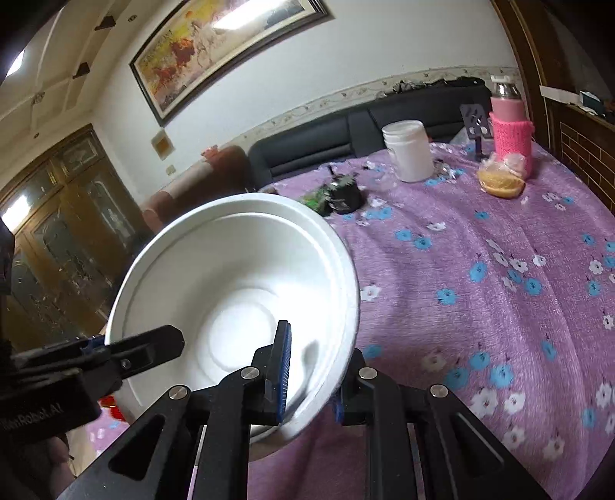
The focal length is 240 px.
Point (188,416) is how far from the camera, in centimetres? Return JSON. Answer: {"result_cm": 5.7}
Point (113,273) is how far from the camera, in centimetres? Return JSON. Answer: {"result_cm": 237.1}
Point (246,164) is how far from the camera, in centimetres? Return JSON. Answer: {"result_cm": 171.0}
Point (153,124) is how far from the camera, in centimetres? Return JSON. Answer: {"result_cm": 181.1}
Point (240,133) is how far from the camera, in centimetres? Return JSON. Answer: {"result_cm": 172.4}
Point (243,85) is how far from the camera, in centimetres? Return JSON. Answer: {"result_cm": 140.5}
